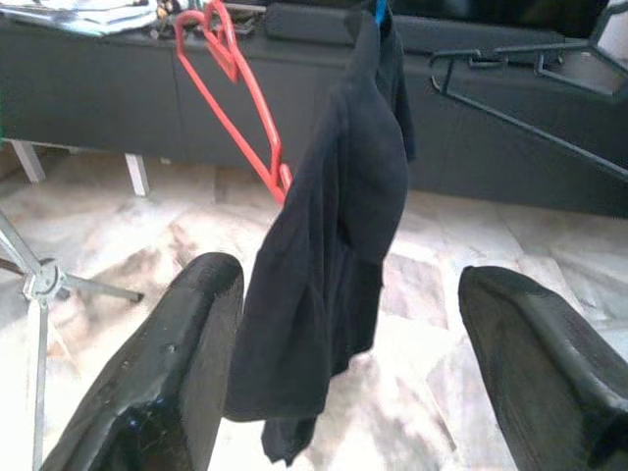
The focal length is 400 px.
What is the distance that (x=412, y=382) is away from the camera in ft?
3.082

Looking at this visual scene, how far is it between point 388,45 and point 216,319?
0.351 meters

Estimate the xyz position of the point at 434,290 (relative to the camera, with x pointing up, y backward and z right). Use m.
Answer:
(-0.165, -1.176, 0.342)

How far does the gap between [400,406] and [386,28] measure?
0.788 metres

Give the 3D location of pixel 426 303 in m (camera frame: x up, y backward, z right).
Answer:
(-0.195, -1.133, 0.307)

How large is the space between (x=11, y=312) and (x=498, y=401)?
4.015 feet

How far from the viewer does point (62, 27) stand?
3.345ft

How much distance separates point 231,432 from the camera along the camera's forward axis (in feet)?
2.669

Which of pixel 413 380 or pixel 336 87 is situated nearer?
pixel 336 87

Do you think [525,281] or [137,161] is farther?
[137,161]

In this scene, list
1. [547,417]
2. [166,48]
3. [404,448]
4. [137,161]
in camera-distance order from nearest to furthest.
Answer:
[547,417] < [404,448] < [166,48] < [137,161]

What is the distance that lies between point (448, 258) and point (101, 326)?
102.4 cm

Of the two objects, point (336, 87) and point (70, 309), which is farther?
point (70, 309)

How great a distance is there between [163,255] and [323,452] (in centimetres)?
73.3

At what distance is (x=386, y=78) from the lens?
1.165 ft

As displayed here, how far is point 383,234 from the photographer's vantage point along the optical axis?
0.355 metres

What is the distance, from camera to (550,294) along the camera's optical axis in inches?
2.89

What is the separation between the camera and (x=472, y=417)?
885 mm

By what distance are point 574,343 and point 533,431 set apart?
18 mm

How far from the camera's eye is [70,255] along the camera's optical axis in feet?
3.846

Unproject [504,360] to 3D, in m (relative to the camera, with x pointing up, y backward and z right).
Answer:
(-0.025, -0.079, 0.037)

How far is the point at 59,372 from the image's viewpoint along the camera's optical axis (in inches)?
34.82

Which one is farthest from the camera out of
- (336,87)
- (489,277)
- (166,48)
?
(166,48)
